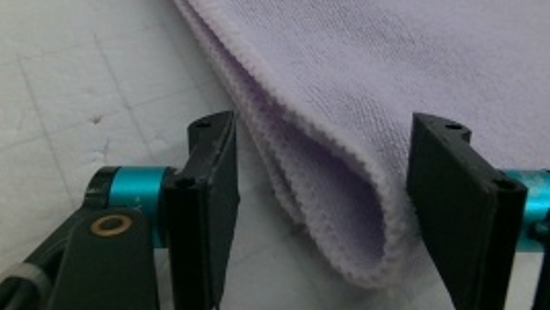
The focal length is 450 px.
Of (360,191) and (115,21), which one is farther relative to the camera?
(115,21)

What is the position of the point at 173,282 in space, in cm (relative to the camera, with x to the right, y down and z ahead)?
(-1.6, 2.0, 7.1)

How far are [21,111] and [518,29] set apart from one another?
0.17m

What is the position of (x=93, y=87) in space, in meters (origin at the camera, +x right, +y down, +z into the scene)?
(-0.047, -0.018, 0.115)

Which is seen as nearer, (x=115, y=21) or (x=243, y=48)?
(x=243, y=48)

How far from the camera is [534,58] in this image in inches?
6.17

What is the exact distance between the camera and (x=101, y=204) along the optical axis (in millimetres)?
74

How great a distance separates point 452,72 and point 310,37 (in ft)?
0.15

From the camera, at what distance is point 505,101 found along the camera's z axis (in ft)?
0.44

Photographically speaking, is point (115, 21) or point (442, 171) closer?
point (442, 171)

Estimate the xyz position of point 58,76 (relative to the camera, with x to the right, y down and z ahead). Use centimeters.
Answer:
(-5.6, -2.0, 11.4)

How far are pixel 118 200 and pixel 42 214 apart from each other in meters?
0.03

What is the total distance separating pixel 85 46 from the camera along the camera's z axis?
0.395ft

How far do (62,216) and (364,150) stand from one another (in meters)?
0.07

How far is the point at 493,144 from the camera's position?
119 millimetres

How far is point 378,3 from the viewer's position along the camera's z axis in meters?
0.14

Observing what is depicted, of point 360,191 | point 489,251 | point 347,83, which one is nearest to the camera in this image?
point 489,251

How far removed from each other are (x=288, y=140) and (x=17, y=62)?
7.4cm

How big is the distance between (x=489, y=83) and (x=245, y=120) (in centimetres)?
8.5

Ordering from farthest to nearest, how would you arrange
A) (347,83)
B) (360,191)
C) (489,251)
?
(347,83), (360,191), (489,251)

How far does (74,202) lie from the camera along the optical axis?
0.10 m

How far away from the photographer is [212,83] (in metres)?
0.12

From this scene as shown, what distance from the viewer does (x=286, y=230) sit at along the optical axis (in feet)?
0.33
